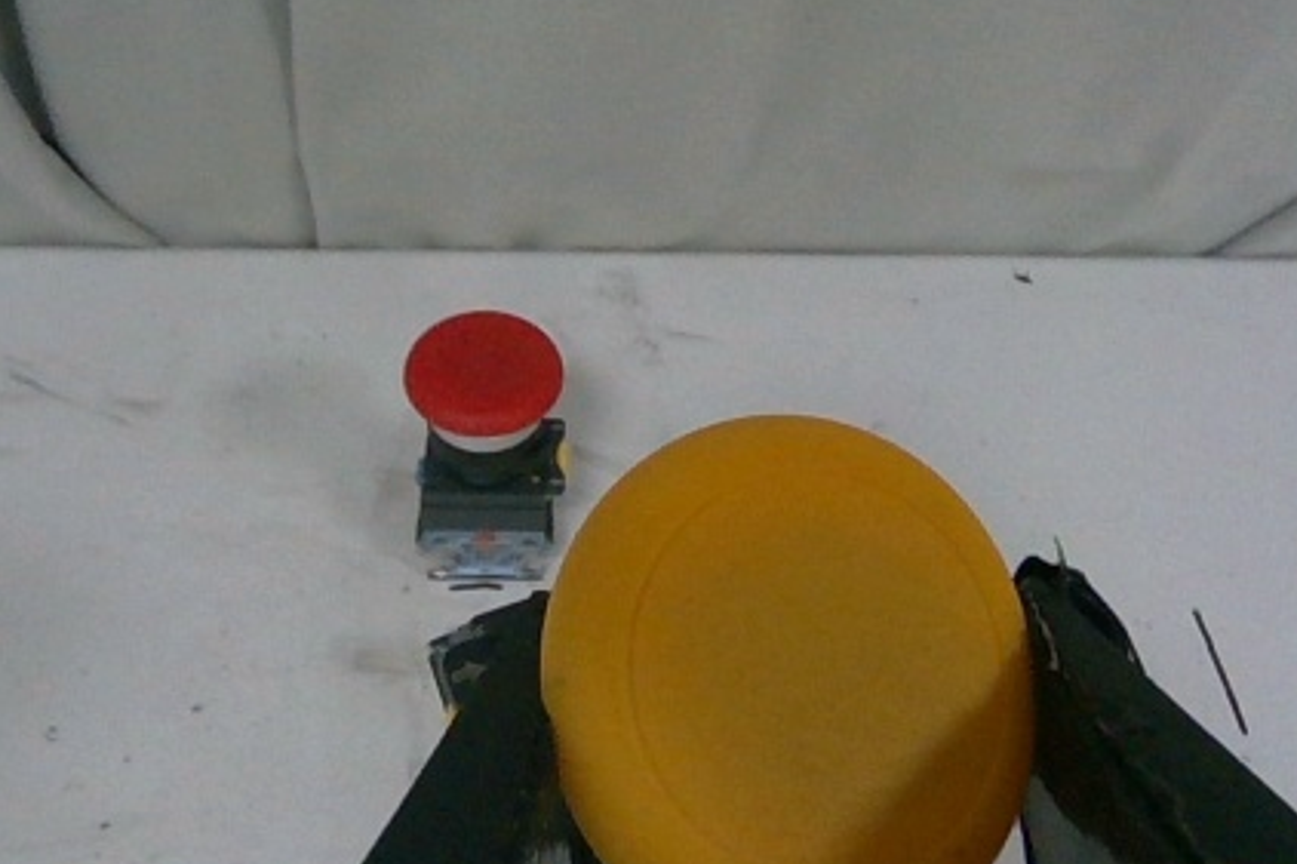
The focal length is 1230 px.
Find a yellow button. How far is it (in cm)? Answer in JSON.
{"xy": [794, 684], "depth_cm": 8.4}
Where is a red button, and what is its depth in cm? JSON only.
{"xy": [484, 419], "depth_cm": 29.0}
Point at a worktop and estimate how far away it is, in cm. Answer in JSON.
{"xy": [23, 601], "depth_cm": 32.7}
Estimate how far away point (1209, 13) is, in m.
0.348
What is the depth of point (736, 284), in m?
0.429
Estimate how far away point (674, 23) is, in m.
0.340
